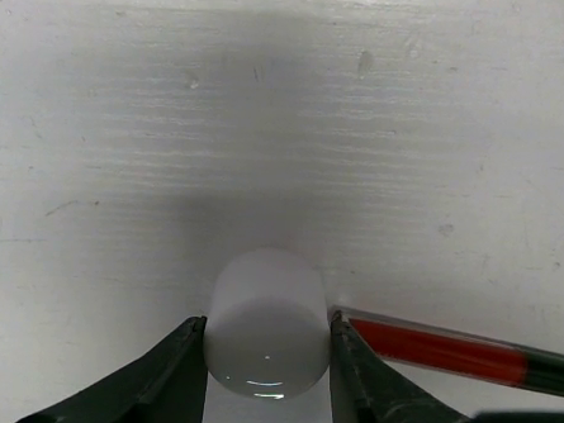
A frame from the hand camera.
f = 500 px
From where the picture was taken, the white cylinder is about 130 millimetres away.
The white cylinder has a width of 32 millimetres.
